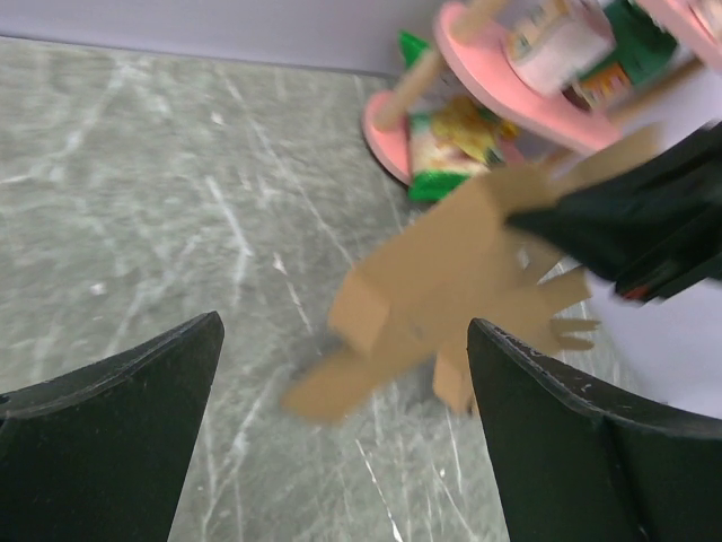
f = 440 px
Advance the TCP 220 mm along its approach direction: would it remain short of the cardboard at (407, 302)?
No.
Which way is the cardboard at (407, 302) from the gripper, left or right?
Right.
